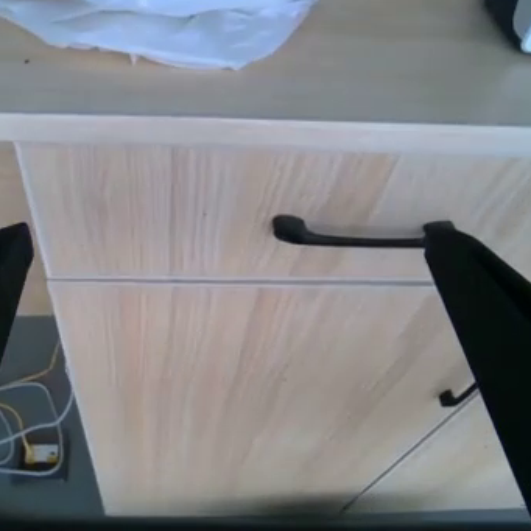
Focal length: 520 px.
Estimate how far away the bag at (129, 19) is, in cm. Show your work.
Actual span: about 17.4 cm
Endpoints: (7, 19), (302, 19)
Apparent span = 302 - 7 = 295 px
Distance from the camera = focal length * actual span / apparent span = 520 * 17.4 / 295 = 30.7 cm
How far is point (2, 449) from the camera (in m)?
1.09
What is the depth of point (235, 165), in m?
0.29
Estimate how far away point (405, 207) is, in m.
0.32
